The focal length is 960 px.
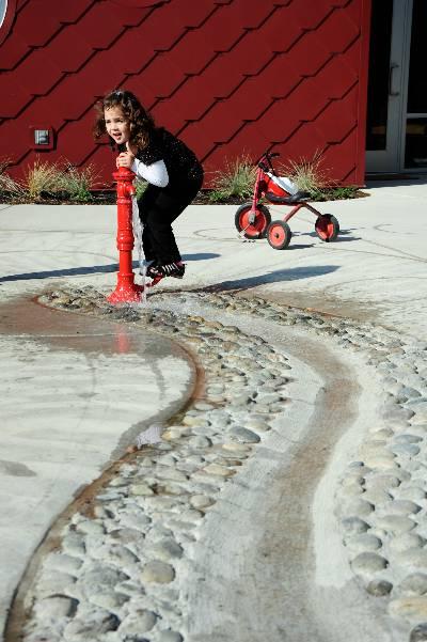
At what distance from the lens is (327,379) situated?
4328 mm

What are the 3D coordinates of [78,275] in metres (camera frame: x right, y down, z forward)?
(-0.96, -0.33, 6.84)

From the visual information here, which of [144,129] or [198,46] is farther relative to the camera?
[198,46]

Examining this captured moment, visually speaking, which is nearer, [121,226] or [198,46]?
[121,226]

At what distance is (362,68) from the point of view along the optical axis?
12.5 metres

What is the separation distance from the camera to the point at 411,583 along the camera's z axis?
247cm

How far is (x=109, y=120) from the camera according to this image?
225 inches

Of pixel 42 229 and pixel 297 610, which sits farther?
pixel 42 229

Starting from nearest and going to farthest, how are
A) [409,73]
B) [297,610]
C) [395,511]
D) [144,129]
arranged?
[297,610] < [395,511] < [144,129] < [409,73]

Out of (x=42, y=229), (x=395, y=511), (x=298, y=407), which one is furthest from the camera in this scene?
(x=42, y=229)

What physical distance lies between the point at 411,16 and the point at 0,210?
307 inches

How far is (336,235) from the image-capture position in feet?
26.7

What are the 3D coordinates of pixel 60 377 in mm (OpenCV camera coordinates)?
(-678, 251, 4246)

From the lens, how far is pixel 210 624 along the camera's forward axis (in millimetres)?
2301

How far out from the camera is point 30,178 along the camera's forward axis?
11398 millimetres

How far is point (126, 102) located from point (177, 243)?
8.98 ft

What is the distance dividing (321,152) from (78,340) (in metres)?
8.25

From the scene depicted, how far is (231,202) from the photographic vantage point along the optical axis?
11336 millimetres

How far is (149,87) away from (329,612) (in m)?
10.3

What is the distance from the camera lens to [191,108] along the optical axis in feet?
39.5

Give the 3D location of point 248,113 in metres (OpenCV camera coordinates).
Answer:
(0.44, -2.64, 12.23)

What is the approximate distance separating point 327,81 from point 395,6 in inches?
123

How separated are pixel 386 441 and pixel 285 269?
12.0 ft
